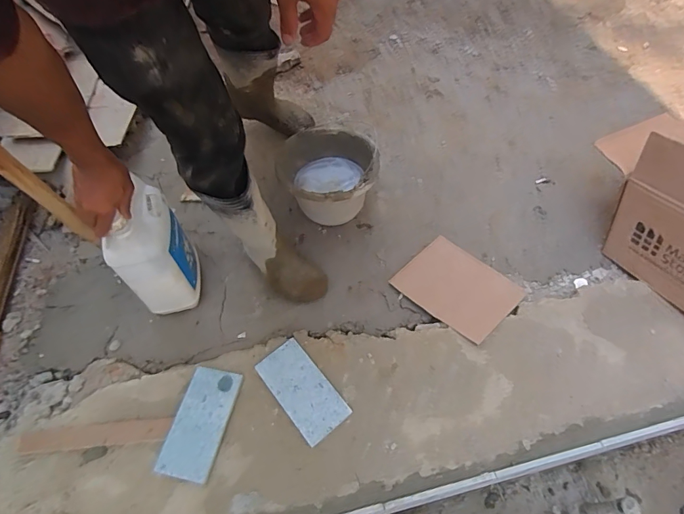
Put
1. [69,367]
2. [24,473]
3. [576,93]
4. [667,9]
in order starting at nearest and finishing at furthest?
[24,473] → [69,367] → [576,93] → [667,9]

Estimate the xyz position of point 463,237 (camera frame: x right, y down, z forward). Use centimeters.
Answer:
(30.5, -4.8, 102.9)

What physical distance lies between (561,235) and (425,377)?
518 mm

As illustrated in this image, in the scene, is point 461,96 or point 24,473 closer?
point 24,473

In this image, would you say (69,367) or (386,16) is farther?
(386,16)

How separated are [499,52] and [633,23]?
492mm

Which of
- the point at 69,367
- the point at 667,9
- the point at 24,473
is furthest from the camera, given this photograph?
the point at 667,9

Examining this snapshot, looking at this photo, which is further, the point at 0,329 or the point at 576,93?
the point at 576,93

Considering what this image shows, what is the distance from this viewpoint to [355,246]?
1.045 metres

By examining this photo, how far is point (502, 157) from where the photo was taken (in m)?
1.170

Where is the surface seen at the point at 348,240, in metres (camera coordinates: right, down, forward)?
(0.018, -0.041, 1.053)

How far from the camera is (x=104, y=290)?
39.98 inches

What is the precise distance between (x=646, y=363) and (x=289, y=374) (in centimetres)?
70.3

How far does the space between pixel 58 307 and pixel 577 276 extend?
1.238 metres

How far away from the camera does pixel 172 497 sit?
0.729 metres

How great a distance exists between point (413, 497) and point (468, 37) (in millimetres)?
1493

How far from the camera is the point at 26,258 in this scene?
1.072 metres

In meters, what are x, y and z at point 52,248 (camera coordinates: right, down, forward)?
(-0.772, -0.024, 1.096)

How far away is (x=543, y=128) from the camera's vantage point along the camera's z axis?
123.4 centimetres

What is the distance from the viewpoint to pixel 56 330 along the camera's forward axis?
0.968 m

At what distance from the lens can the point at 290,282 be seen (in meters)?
0.956

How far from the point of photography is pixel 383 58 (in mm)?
1473

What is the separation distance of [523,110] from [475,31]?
46.3cm
